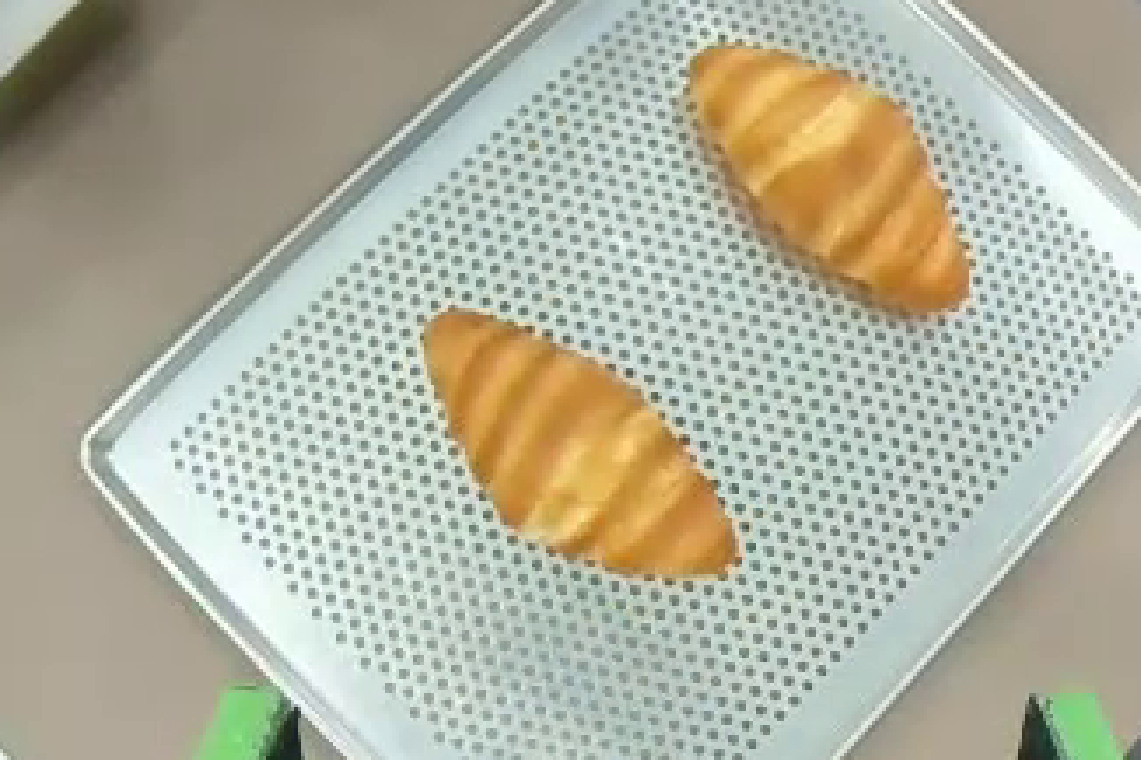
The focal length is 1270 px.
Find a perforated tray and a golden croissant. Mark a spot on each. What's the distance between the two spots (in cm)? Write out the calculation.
Perforated tray: pixel (596, 733), depth: about 49.1 cm
Golden croissant: pixel (579, 467), depth: about 46.2 cm
Gap across the image: about 11.0 cm
Depth gap = 49.1 - 46.2 = 2.9 cm
Straight-line distance = sqrt(gap across the image^2 + depth gap^2) = sqrt(11.0^2 + 2.9^2) = 11.4 cm
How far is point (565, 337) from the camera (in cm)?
51.9
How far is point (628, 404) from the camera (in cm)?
47.4
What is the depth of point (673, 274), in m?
0.526
